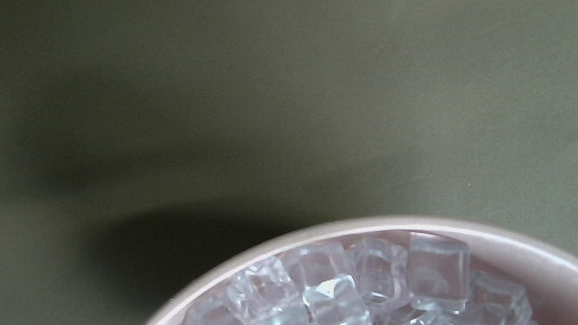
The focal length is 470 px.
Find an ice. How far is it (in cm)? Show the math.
Position in the image: (438, 259)
Opposite edges: (408, 273), (468, 273)
Size in the image = 468 − 408 = 60 px
Real size ≈ 2.2 cm
Distance = focal length × real size / size in the image = 470 × 2.2 / 60 = 17.2 cm
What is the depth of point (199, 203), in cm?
22.6
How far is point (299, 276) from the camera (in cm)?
17.3
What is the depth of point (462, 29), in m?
0.213
